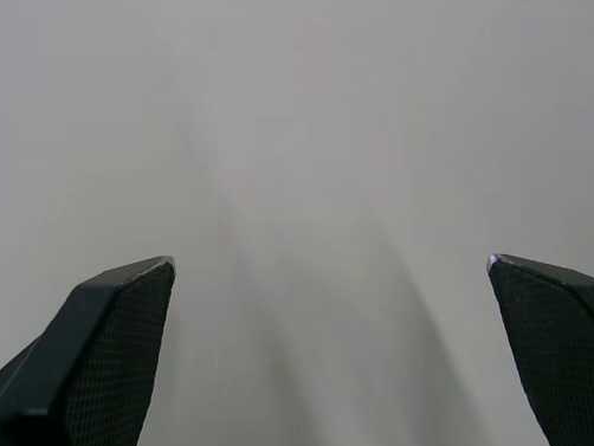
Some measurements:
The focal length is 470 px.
1. Work out how far the surface at (578, 438) is from the camera's viewpoint. (in m) Round it. Answer in JSON.
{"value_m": 0.07}
2. From where this photo was taken, how far away is the surface at (418, 275), in m? Round it. Answer in JSON.
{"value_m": 0.14}
3. I want to know how far the surface at (324, 189) is from the surface at (263, 354). (in m) Round it. Answer in JSON.
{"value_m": 0.05}
4. Straight-line distance, the surface at (418, 275) to the surface at (578, 438), in m? Round it. Answer in JSON.
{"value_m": 0.07}
5. Depth to the surface at (244, 283), please. (in m) Round it. Answer in JSON.
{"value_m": 0.13}
6. checking depth order, the surface at (426, 372) or the surface at (574, 324) nearer the camera? Answer in JSON.
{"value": "surface at (574, 324)"}
7. Please determine whether the surface at (263, 354) is closer to the camera than the surface at (324, 189). Answer in JSON.
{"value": true}
8. How far do you reckon the surface at (244, 283) is from the surface at (426, 372), in m? Round it. Answer in JSON.
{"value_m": 0.06}
